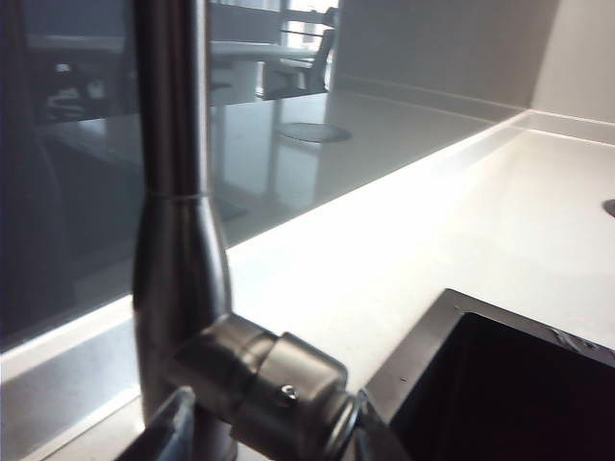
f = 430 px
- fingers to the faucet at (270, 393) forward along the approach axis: 38 millimeters
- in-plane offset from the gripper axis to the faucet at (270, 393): 6 millimeters left, 40 millimeters down
